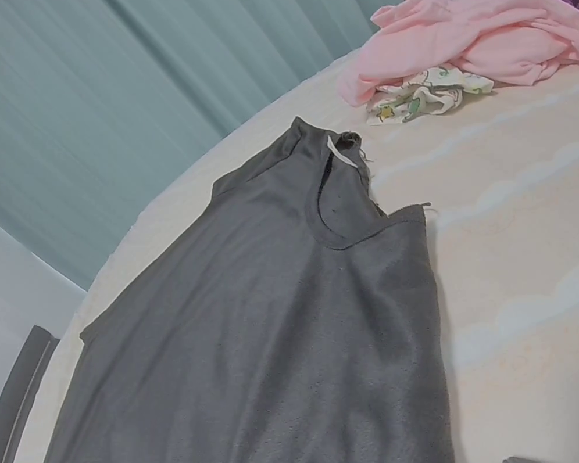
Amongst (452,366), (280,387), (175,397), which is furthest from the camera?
(175,397)

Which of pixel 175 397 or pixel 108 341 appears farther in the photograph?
pixel 108 341

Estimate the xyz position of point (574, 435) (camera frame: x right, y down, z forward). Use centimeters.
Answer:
(8.6, 5.8, 5.0)

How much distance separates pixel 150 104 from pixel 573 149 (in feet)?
5.916

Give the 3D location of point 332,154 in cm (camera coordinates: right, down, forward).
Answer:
(4.1, -7.8, 30.7)

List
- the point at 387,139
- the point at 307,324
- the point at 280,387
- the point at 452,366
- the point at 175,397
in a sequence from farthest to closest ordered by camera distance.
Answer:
1. the point at 387,139
2. the point at 175,397
3. the point at 307,324
4. the point at 280,387
5. the point at 452,366

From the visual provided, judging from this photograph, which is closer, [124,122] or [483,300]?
[483,300]

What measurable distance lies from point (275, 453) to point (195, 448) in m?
0.067

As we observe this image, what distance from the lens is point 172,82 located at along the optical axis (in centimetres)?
151.1

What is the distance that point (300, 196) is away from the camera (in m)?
0.298

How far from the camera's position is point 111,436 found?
0.727ft

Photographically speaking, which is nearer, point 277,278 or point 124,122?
point 277,278

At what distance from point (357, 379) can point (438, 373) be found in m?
0.035

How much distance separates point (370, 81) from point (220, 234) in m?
0.233

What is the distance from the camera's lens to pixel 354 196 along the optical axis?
0.226 metres

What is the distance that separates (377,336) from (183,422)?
0.467 ft

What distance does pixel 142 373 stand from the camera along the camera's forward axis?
259 millimetres

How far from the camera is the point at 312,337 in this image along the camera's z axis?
0.497 feet

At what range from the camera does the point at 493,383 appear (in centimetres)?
8.1

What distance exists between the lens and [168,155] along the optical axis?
68.47 inches

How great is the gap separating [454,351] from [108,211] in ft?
7.459

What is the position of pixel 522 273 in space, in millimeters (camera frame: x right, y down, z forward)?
(100, 13, 105)

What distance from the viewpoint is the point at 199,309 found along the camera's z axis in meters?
0.266
